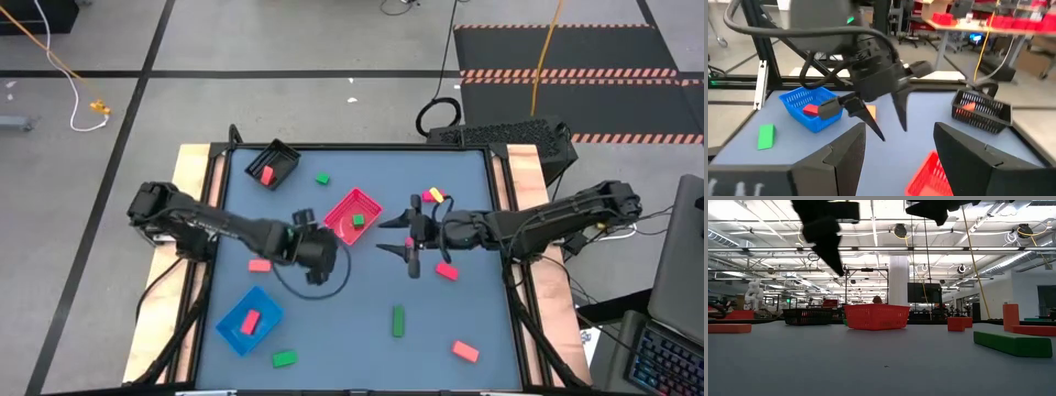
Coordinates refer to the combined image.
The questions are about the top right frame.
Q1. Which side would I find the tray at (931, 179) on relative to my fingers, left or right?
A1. right

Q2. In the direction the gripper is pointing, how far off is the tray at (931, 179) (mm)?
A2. about 176 mm

